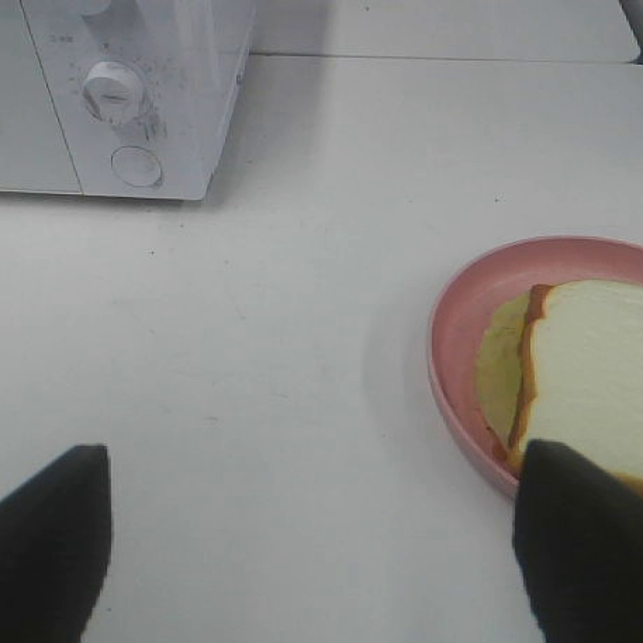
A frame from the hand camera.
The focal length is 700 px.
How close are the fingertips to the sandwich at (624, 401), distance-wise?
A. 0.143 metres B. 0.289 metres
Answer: B
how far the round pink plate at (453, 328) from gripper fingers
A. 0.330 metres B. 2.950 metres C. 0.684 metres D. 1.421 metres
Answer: A
